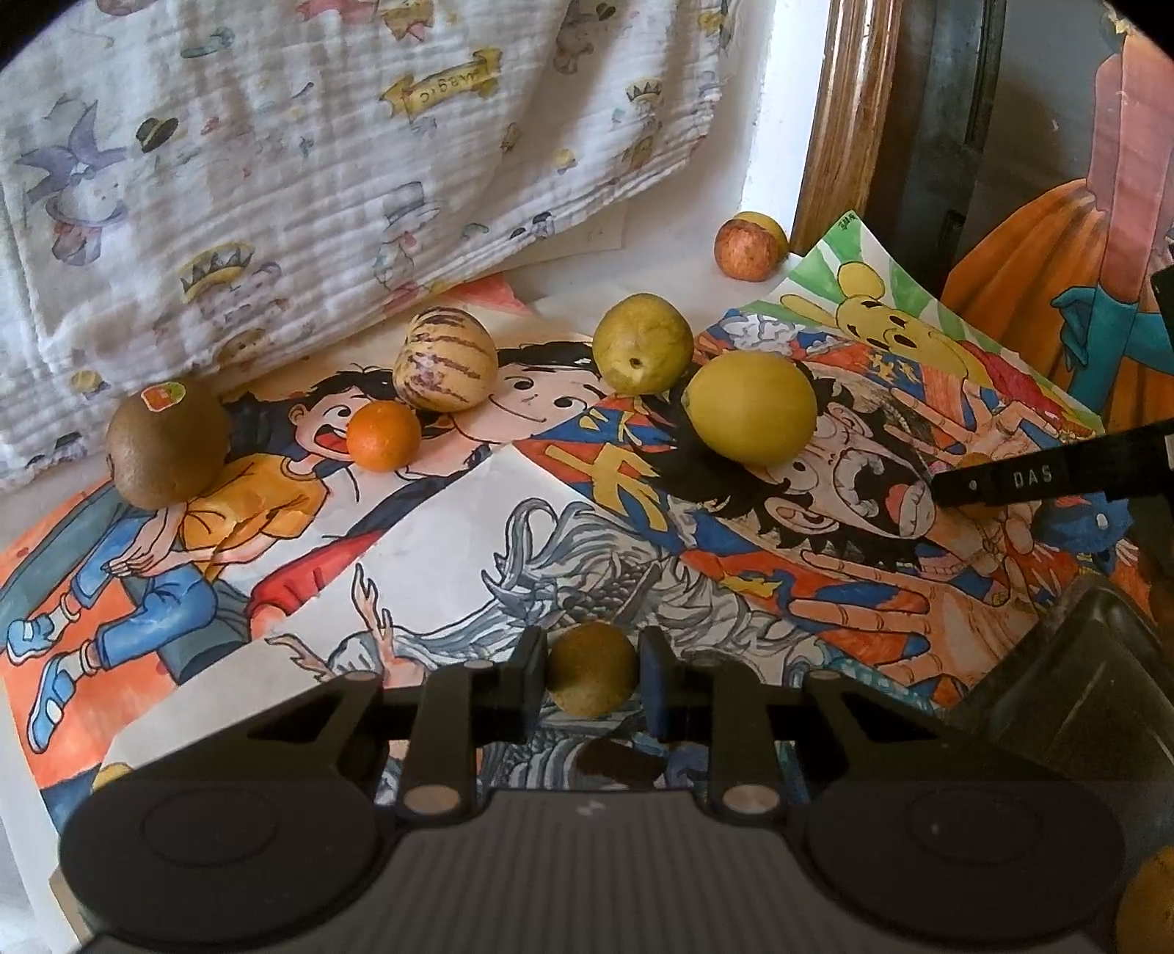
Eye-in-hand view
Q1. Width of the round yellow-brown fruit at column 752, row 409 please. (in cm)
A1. About 5.9 centimetres, judging by the image.

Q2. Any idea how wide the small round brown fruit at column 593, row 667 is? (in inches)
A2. Maybe 1.0 inches.

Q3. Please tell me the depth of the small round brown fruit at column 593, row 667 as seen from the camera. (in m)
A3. The camera is 0.140 metres from the small round brown fruit at column 593, row 667.

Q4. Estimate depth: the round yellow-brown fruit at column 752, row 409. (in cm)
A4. That's 23.3 centimetres.

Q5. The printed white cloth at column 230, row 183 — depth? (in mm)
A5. I'd estimate 161 millimetres.

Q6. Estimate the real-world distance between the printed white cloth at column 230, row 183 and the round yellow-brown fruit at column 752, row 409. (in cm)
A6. They're about 25.3 centimetres apart.

